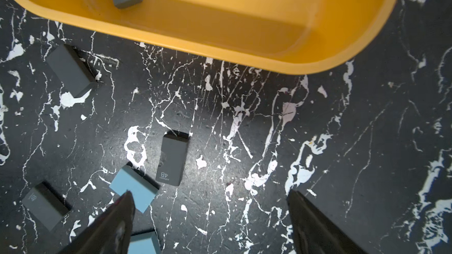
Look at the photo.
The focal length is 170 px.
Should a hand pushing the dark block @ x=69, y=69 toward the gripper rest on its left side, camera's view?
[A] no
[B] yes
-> [B] yes
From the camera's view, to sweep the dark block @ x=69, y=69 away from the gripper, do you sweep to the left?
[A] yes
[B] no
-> [A] yes
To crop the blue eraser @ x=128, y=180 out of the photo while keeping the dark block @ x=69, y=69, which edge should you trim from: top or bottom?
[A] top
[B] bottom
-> [B] bottom
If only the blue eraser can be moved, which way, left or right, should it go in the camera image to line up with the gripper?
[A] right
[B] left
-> [A] right
